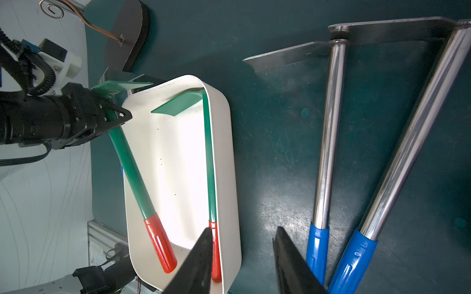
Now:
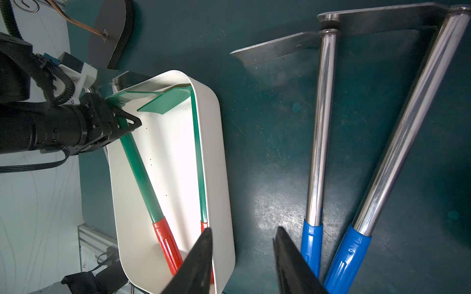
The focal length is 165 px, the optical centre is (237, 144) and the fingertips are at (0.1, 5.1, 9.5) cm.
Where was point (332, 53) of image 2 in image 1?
[342, 61]
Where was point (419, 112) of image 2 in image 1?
[427, 120]
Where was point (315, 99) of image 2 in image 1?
[324, 105]
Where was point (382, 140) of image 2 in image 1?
[389, 146]
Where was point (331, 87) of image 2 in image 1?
[340, 94]
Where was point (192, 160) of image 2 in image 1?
[201, 160]
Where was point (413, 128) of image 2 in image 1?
[420, 135]
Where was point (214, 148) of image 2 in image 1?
[224, 149]
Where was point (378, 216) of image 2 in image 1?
[385, 221]
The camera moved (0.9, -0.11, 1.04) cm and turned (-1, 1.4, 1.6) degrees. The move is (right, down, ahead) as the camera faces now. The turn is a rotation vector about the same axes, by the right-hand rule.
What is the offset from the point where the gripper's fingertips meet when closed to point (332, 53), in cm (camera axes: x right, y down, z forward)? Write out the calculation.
Match in image 1: (342, 61)
Lens distortion: small
Corrected for the turn = (342, 61) rotated by (1, -1.4, -1.6) degrees = (335, 56)
Shift in x = 335 − 332 = 3 px, too small to triangulate
Depth ≈ 20.8 cm
Right of the camera ≈ 12.0 cm
Down from the camera ≈ -10.8 cm
From the fingertips = (right, down, depth) − fingertips = (12.0, -10.8, 20.8) − (0.1, 5.1, 9.5) = (11.9, -15.9, 11.3) cm
Is that point where the fingertips would close? no
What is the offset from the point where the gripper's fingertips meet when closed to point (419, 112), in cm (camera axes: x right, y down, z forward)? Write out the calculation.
Match in image 1: (427, 120)
Lens distortion: small
Corrected for the turn = (427, 120) rotated by (1, -1.4, -1.6) degrees = (418, 113)
Shift in x = 418 − 419 = -1 px, too small to triangulate
Depth ≈ 18.1 cm
Right of the camera ≈ 20.0 cm
Down from the camera ≈ -3.3 cm
From the fingertips = (right, down, depth) − fingertips = (20.0, -3.3, 18.1) − (0.1, 5.1, 9.5) = (19.9, -8.4, 8.6) cm
Is that point where the fingertips would close? no
